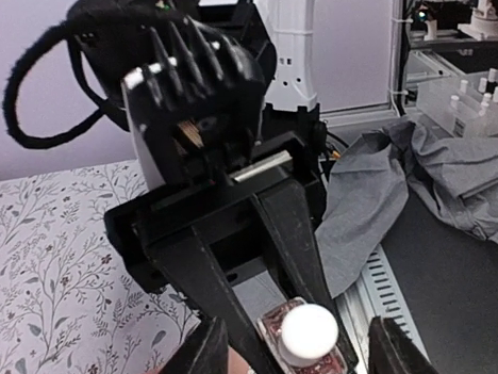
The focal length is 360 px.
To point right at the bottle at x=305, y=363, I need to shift 0.3 cm to the right and 1.8 cm down.
